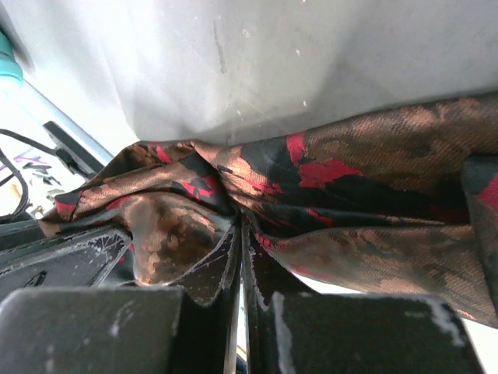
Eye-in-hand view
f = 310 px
Query: fingertips—the fabric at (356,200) distance? A rough figure will do.
Result: 8 centimetres
